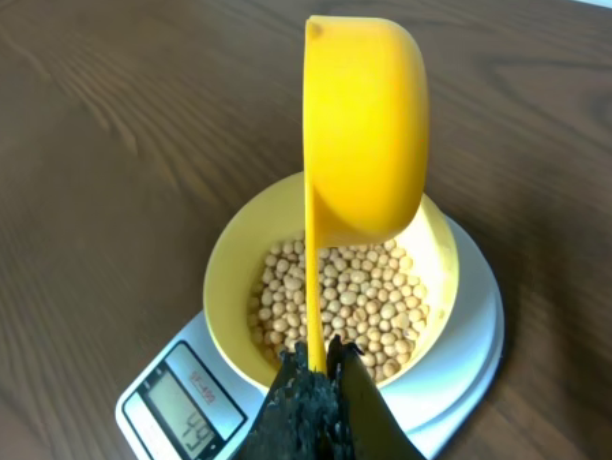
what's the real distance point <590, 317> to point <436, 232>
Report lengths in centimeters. 11.6 cm.
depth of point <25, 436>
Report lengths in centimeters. 28.8 cm.
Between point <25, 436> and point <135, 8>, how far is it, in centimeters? 51.7 cm.
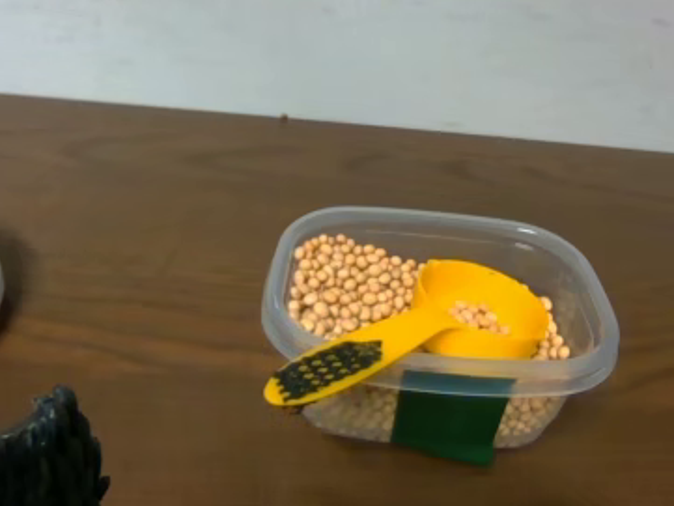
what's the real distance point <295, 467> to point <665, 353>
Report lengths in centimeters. 23.5 cm.
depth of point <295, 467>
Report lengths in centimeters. 28.3 cm.
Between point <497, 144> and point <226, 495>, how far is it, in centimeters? 43.9 cm.
